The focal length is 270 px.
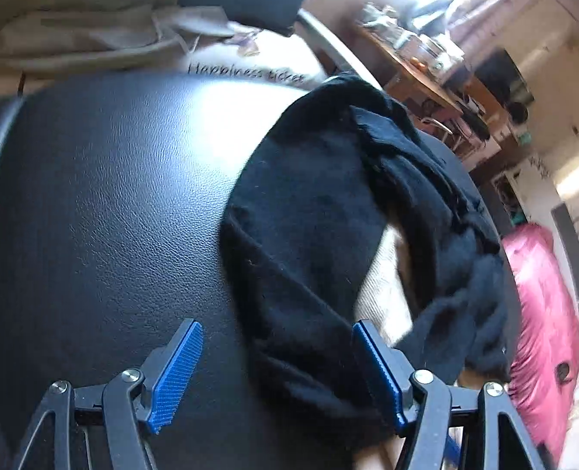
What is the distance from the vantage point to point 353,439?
133 mm

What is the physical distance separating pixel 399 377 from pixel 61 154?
0.806ft

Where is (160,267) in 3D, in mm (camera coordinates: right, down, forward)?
(-79, 19, 148)

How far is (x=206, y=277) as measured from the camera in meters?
0.16

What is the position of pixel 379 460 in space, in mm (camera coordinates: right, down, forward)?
(66, 156, 127)

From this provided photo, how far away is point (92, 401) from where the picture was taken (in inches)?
2.00

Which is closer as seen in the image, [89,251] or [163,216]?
[89,251]

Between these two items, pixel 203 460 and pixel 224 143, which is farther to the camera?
pixel 224 143

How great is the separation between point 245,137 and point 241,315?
16.0 cm

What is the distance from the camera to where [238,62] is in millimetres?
472

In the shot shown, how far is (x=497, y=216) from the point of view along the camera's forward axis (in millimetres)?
1847

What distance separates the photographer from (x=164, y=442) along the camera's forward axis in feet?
0.33

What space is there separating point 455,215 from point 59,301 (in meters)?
0.38

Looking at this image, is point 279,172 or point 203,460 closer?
point 203,460

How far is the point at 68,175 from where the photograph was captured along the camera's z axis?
0.454ft

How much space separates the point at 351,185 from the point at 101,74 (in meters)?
0.28

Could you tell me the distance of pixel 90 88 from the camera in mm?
177

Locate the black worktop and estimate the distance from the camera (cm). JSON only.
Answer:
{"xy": [101, 217], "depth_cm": 14.1}
